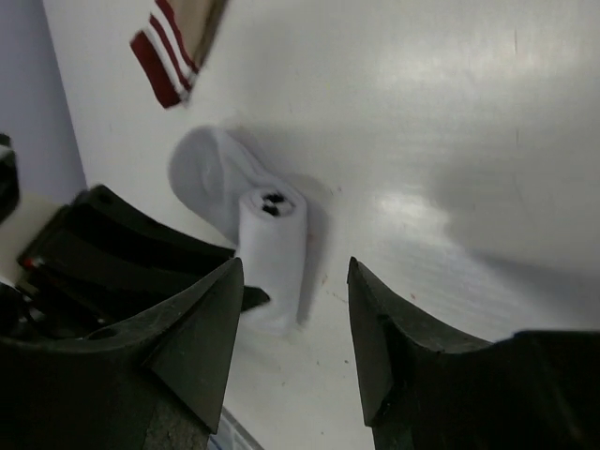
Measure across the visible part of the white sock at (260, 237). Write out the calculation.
Real span ≈ 13.5 cm
Edge pixels: (204, 128), (297, 309)
Span in the image = sqrt((297 - 204)^2 + (309 - 128)^2) = 203 px
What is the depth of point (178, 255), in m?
0.239
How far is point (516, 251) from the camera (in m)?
0.138
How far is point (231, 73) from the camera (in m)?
0.247
